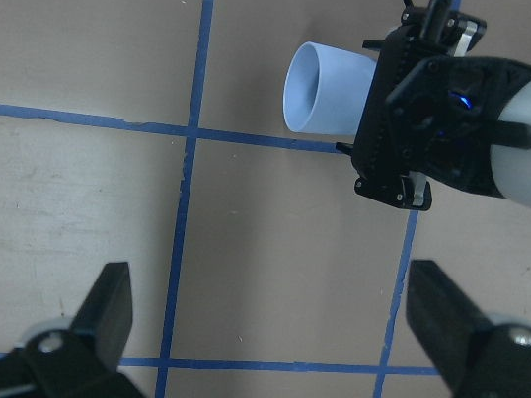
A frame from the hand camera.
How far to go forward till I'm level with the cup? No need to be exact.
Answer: 22 cm.
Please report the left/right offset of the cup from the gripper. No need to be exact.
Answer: 6 cm right.
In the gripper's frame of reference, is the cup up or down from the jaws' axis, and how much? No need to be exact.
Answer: 5 cm up.
